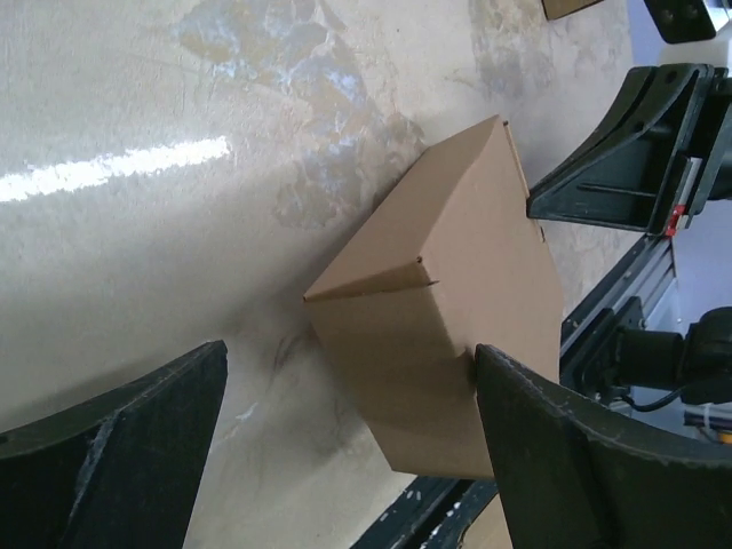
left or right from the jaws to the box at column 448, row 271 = Right
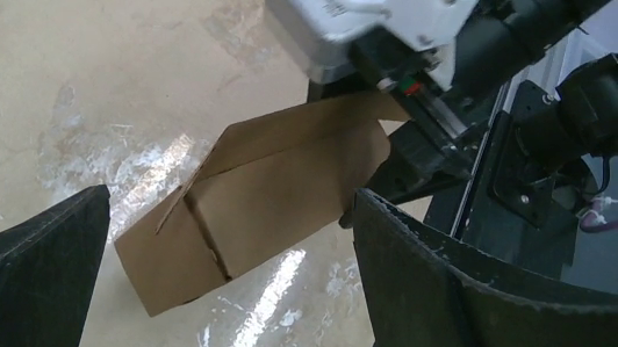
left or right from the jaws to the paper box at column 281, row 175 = Right
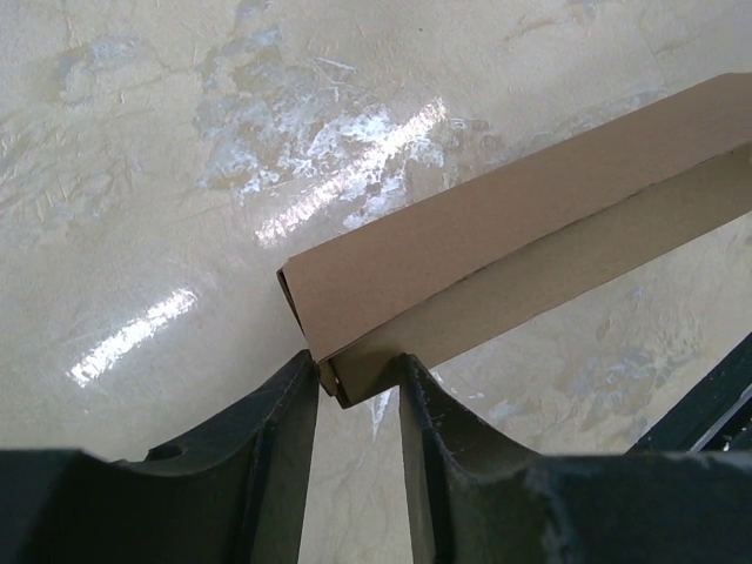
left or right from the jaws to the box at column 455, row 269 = Right
